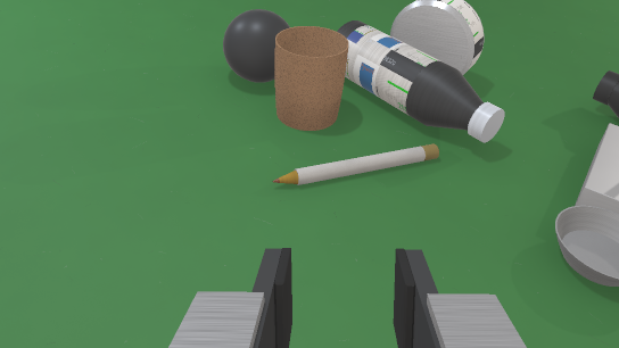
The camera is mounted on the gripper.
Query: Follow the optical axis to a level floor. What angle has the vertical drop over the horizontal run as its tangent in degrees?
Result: about 40 degrees
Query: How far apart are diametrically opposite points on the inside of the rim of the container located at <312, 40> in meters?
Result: about 0.057 metres
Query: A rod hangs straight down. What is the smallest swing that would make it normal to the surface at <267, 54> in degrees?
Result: about 77 degrees
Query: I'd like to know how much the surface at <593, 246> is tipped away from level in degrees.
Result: about 0 degrees
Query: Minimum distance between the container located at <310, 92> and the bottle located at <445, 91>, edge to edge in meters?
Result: about 0.028 metres
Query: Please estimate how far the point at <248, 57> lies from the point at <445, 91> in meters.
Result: about 0.170 metres
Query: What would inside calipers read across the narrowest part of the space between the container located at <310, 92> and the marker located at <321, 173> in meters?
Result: about 0.053 metres
